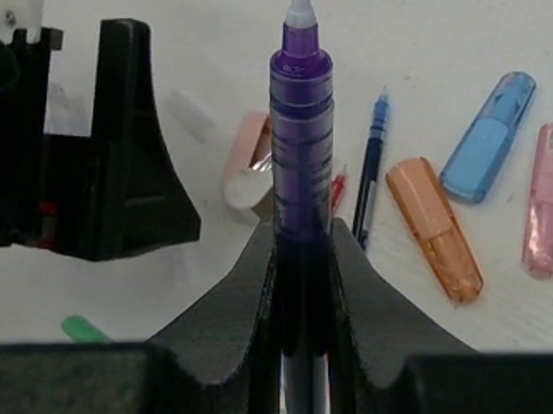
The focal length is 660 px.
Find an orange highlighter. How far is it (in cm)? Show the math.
Pixel: (417, 188)
Opposite edges: (402, 161), (472, 300)
Apparent size = √((472 − 402)² + (300 − 161)²) = 156 px
Real size ≈ 8.5 cm
Distance from the camera = focal length × real size / apparent size = 660 × 8.5 / 156 = 36.0 cm
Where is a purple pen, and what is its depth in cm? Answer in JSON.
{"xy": [302, 67], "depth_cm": 9.6}
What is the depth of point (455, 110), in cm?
39.4
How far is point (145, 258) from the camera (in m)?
0.41
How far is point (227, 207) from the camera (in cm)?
40.9
